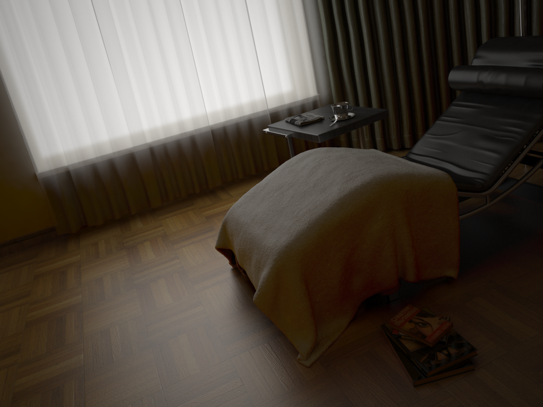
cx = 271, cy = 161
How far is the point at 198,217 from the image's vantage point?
306cm

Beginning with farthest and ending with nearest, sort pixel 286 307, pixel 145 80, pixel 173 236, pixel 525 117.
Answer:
pixel 145 80
pixel 173 236
pixel 525 117
pixel 286 307

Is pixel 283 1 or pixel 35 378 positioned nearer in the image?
pixel 35 378

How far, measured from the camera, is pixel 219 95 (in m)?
3.33

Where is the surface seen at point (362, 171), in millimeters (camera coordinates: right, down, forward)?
(354, 41, 1814)

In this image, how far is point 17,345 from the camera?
207 centimetres

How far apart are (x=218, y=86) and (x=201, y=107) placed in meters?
0.19

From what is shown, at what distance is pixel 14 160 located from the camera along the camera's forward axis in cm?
298

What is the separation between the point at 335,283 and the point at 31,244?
91.0 inches

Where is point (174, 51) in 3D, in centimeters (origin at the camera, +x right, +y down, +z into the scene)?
(-65, -74, 314)

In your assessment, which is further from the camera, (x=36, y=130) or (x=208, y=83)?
(x=208, y=83)

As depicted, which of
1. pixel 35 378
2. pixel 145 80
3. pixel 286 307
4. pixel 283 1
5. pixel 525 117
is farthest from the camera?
pixel 283 1

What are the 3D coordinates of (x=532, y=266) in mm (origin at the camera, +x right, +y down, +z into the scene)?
(1050, 422, 1883)

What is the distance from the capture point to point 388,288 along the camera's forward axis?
1.78 m

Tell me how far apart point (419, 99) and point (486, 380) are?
2259mm

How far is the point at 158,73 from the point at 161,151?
1.75 feet

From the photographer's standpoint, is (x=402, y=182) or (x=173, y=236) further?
(x=173, y=236)

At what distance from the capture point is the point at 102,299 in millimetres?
2302

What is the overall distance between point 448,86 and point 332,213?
205cm

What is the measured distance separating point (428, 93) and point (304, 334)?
2.23m

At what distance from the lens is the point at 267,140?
11.6 ft

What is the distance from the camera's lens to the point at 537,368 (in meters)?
1.41

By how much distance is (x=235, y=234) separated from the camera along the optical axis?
2009 millimetres
